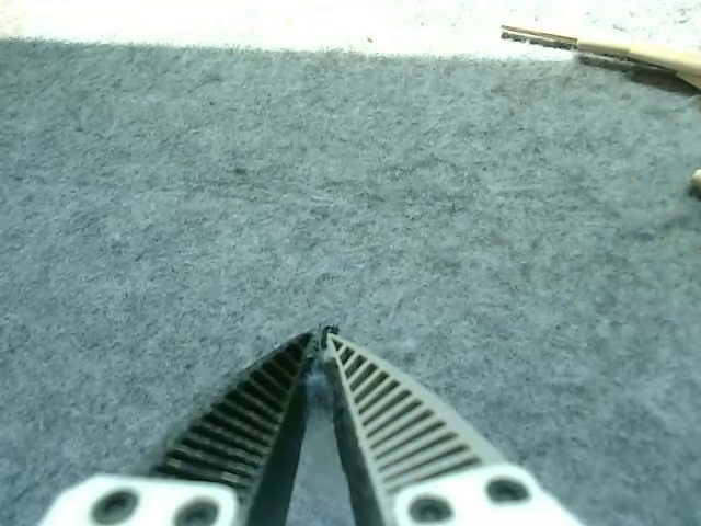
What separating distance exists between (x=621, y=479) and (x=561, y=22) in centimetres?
19.4

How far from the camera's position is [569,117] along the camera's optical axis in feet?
0.671

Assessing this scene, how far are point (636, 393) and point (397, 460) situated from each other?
0.351ft

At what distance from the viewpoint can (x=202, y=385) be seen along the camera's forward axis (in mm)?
183

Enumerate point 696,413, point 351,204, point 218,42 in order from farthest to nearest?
point 218,42 > point 351,204 > point 696,413

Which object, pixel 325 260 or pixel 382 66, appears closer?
pixel 325 260

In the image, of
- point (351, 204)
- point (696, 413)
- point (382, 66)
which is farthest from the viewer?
point (382, 66)

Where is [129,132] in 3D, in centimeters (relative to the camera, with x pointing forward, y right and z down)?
(25.1, -11.2, -6.6)

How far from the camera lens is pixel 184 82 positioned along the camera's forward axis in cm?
26.1

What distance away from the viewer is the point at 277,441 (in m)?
0.093

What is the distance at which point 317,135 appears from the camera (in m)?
0.226

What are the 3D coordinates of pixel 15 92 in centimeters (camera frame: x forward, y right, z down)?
(28.4, -19.2, -9.8)

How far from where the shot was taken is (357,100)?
231 mm

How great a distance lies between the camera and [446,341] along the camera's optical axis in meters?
0.173

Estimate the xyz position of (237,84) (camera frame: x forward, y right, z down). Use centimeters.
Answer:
(25.2, -5.8, -9.1)

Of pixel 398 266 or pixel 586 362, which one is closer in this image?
pixel 586 362

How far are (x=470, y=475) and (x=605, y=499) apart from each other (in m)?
0.095

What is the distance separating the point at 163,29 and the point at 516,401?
27.1 cm

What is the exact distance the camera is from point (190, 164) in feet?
0.766

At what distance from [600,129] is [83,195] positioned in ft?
0.761

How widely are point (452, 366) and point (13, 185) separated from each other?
232mm

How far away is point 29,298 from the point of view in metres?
0.215
